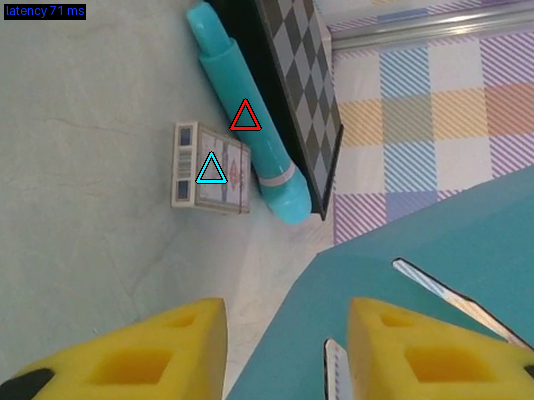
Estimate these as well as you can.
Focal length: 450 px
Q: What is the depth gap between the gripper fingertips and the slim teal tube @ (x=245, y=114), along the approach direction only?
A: It's 28.1 cm.
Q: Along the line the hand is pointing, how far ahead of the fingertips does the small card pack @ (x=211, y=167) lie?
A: 21.6 cm forward.
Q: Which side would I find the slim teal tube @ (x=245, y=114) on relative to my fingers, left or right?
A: The slim teal tube @ (x=245, y=114)? left.
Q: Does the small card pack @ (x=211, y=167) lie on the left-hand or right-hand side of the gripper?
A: Hmm, left.
